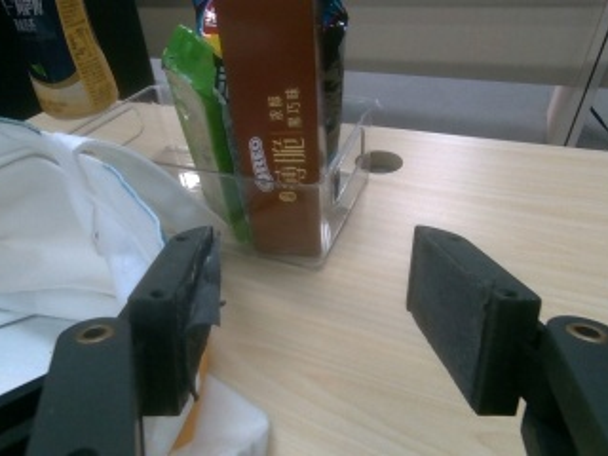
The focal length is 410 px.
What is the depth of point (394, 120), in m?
1.91
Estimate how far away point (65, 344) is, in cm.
6.4
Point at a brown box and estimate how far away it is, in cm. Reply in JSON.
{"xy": [268, 29], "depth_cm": 22.2}
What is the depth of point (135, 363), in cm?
6.4
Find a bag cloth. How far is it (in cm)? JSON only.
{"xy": [25, 213], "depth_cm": 30.4}
